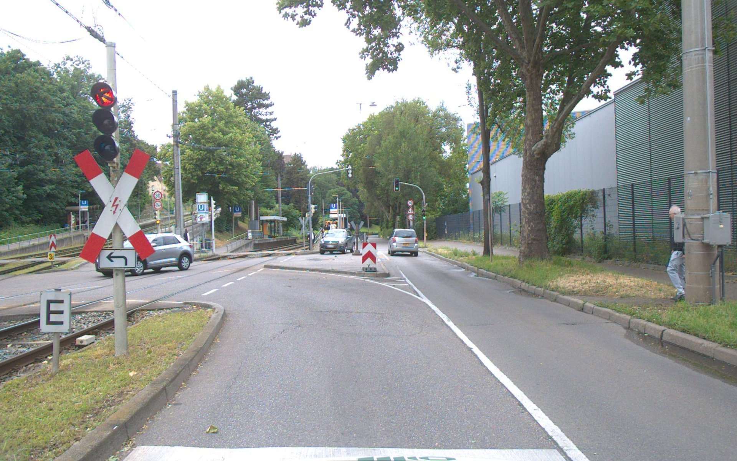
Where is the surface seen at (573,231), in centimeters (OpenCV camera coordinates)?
(885, 22, 2761)

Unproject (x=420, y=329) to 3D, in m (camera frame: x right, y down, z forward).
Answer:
(0.73, 1.54, 9.79)

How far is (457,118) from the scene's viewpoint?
75371 millimetres

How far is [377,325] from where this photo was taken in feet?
33.3

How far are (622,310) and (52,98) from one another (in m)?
74.6

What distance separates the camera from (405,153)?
2622 inches

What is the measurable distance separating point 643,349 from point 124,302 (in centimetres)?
1074

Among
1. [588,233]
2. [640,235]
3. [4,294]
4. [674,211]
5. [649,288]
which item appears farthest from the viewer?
[588,233]

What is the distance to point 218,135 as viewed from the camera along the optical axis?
56983mm

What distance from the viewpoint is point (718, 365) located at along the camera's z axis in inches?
310

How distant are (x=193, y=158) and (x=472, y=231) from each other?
84.8 feet

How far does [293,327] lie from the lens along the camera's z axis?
9.76m

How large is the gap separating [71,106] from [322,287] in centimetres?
7409

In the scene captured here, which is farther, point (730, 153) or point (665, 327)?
point (730, 153)

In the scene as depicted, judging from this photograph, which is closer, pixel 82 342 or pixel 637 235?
pixel 82 342

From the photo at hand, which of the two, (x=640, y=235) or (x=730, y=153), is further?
(x=640, y=235)

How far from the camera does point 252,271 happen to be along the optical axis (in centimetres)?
2394

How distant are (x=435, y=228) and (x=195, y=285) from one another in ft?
196

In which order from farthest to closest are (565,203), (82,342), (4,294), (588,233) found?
(565,203) > (588,233) > (4,294) > (82,342)

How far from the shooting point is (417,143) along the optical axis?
7336cm

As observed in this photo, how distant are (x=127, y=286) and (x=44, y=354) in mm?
10706

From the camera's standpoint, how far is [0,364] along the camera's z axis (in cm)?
844

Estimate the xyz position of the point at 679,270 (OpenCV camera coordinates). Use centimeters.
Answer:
(591, 80, 1200)
